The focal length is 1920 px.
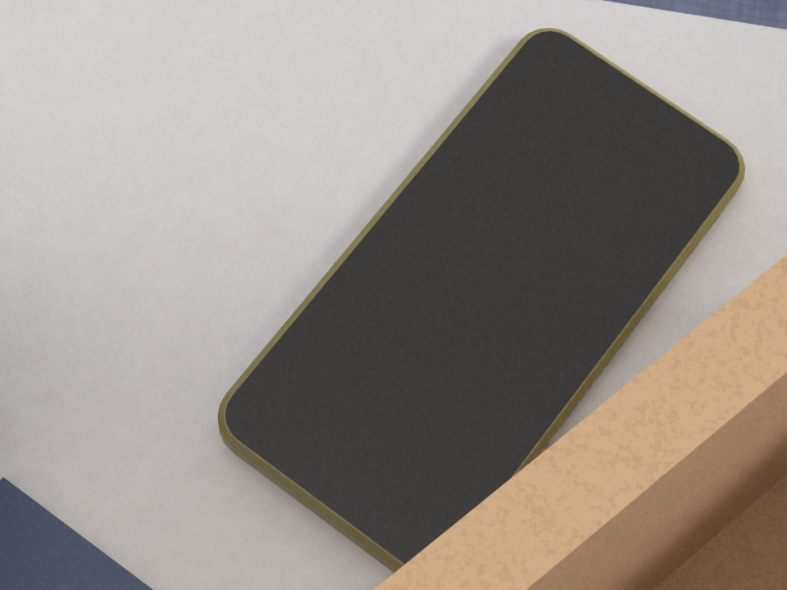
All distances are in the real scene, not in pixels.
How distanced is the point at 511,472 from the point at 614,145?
0.098 meters

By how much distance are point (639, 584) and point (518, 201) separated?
0.126 m

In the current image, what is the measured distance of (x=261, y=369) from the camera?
19.47 inches

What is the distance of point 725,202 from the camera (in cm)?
52.1

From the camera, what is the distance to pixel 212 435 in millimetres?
496

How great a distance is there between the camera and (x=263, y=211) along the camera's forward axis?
1.706ft

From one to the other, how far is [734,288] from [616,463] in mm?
259

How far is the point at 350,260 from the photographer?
0.507 metres

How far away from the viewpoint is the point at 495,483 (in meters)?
0.487

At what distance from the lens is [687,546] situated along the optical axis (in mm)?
443

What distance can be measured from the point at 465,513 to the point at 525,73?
12.7 centimetres

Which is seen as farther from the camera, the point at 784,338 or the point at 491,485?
the point at 491,485

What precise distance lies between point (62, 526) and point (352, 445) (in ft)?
0.248

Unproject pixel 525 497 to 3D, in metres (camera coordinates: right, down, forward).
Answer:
(0.018, 0.028, 0.266)

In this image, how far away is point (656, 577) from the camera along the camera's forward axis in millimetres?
452

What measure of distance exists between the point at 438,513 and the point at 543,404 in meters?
0.040

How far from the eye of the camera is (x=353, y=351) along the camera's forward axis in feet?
1.633

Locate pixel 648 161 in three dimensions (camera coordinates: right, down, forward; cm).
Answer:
(6.9, -3.6, 52.2)

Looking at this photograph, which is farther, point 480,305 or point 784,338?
point 480,305

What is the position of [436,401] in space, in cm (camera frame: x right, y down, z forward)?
(1.1, 2.7, 49.4)
